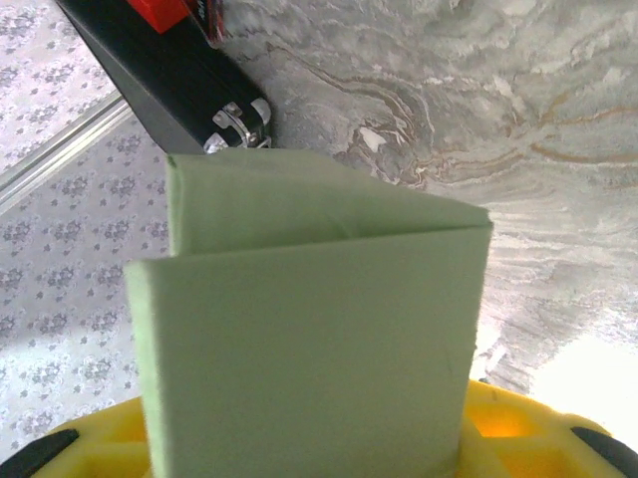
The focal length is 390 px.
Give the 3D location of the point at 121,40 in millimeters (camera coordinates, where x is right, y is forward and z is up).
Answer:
(-155, 300, 155)

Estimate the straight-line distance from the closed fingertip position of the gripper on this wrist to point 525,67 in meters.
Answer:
0.120

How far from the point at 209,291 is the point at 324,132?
252 mm

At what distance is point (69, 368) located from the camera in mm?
705

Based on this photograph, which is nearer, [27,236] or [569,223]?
[569,223]

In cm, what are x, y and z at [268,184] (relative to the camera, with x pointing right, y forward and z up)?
(-0.7, 5.3, 0.7)

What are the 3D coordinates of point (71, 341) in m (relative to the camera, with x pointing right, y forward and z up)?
(-0.460, 0.712, -0.188)

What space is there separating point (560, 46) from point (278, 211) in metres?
0.113

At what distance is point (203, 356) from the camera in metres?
0.048

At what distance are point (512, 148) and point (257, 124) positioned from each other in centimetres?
20.5

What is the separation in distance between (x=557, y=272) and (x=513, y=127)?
3.45 inches

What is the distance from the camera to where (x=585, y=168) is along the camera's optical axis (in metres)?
0.140

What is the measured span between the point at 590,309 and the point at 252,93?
26.9cm

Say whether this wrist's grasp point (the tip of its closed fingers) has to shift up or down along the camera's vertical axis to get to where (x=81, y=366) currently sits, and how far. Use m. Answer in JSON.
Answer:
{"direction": "down", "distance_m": 0.199}

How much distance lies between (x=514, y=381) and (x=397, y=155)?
271mm

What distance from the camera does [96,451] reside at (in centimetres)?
5.9

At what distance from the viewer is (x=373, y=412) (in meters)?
0.057

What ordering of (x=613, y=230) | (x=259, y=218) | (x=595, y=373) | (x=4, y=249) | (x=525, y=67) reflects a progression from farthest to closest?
(x=4, y=249) → (x=595, y=373) → (x=613, y=230) → (x=525, y=67) → (x=259, y=218)

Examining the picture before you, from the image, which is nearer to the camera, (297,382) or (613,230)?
(297,382)

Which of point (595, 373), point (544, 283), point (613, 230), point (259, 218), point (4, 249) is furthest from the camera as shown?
point (4, 249)

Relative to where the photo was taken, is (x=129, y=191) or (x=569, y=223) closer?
(x=569, y=223)

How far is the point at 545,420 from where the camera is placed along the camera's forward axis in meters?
0.065

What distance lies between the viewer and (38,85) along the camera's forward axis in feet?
1.972

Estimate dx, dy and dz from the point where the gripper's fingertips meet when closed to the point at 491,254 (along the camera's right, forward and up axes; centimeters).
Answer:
(10.2, 13.9, 2.6)

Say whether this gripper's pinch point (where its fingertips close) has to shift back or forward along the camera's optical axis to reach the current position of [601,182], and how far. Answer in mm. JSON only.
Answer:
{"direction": "forward", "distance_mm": 46}

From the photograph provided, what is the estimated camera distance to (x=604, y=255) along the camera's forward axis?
0.163m

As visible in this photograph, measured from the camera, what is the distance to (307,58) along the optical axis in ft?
0.746
